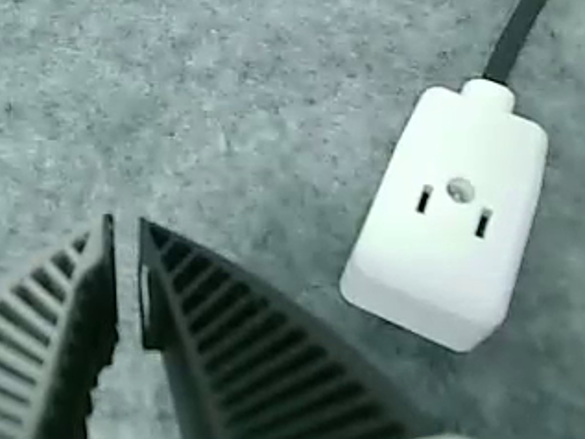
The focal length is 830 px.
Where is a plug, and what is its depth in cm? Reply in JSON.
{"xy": [436, 257], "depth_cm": 15.8}
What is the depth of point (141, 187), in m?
0.191
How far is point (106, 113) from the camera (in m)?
0.199
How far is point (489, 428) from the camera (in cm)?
16.6
